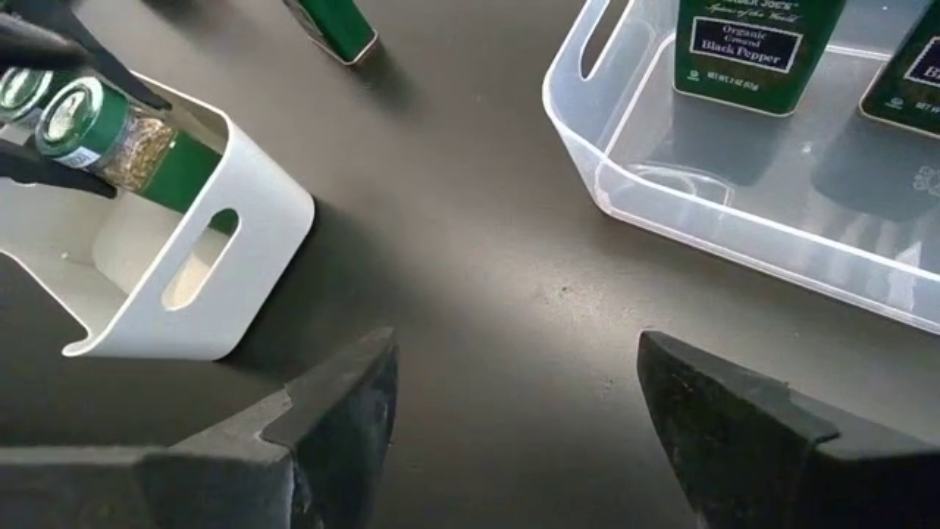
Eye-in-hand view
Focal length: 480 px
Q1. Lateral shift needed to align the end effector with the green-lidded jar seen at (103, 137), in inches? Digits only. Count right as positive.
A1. -7.5

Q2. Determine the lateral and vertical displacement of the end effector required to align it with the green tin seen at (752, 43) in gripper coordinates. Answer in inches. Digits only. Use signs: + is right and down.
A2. 4.2, -2.9

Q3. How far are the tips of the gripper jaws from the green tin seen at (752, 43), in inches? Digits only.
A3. 7.0

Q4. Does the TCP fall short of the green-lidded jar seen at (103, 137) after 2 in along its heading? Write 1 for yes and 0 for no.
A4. 1

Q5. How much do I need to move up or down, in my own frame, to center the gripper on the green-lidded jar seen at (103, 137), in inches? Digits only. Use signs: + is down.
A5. -1.3

